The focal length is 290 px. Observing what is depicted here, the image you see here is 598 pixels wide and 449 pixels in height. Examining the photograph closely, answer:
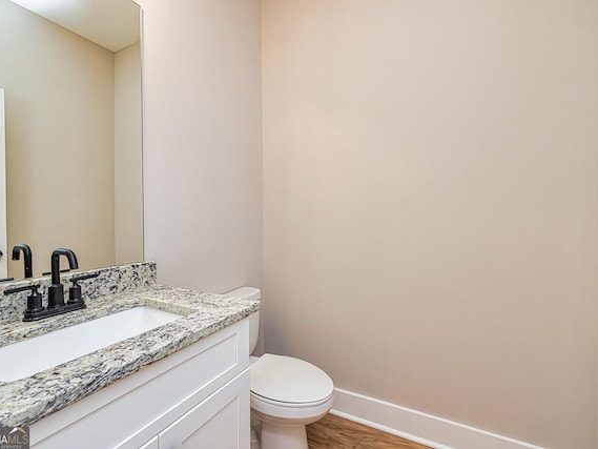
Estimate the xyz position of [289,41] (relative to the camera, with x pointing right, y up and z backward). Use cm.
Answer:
(-6, 118, -187)

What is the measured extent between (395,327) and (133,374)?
1.36m

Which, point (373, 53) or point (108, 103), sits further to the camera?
point (373, 53)

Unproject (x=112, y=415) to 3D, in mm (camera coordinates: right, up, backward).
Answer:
(-380, -391, -590)

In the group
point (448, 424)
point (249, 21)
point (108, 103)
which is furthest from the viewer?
point (249, 21)

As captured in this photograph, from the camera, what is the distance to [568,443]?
129cm

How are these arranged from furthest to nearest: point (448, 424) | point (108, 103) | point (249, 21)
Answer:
point (249, 21) → point (448, 424) → point (108, 103)

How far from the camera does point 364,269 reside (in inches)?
66.5

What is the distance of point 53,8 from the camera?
3.29 ft

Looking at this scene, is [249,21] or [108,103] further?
[249,21]

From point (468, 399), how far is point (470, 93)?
153 centimetres

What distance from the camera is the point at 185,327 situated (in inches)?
30.5

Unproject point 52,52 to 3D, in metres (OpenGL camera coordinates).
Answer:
(-0.86, 0.60, -1.00)

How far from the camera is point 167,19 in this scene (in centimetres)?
132

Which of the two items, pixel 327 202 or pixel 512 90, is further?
pixel 327 202

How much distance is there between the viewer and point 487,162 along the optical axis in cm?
140

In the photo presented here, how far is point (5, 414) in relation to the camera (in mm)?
435

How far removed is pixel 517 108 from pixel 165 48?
164cm

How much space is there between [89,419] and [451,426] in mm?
1658

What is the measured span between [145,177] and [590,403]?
7.08ft

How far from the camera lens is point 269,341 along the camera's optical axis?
202 centimetres

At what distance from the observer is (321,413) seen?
4.06 feet

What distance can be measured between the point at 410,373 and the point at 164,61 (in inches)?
79.1
